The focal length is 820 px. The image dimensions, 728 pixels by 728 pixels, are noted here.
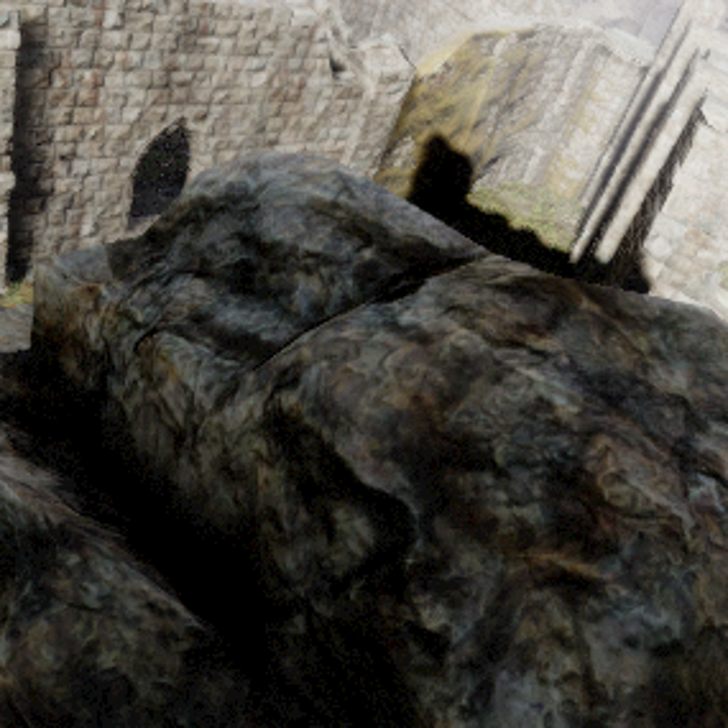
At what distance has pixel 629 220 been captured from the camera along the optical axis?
20.4 meters

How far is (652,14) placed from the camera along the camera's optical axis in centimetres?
6087

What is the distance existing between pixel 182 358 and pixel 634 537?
1.35m

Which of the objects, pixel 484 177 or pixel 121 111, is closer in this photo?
pixel 121 111

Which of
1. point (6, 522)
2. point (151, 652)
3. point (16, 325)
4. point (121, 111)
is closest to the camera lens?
point (151, 652)

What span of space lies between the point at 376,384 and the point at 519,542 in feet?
1.58

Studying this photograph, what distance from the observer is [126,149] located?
1897 centimetres

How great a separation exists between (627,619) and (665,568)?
0.41 feet

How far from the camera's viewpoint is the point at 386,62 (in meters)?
21.8

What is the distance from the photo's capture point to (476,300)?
6.56ft

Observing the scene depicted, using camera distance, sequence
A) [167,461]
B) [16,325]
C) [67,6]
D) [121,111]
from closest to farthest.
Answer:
1. [167,461]
2. [16,325]
3. [67,6]
4. [121,111]

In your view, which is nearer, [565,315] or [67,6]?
[565,315]

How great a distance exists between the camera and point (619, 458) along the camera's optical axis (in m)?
1.68

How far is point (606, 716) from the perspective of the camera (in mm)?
1521

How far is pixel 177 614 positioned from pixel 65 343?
48.7 inches

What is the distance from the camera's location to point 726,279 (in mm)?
28420

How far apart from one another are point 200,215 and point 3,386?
0.91 metres

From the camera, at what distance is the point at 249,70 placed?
63.5ft

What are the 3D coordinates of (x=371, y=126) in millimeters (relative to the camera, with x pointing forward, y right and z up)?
(22646, 349, 6609)

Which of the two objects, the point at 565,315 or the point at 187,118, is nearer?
the point at 565,315

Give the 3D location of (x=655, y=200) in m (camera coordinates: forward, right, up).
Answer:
(18.52, 7.04, 3.96)

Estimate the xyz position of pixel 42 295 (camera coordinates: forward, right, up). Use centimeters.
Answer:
(307, -105, 25)

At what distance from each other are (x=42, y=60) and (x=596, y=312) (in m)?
16.8
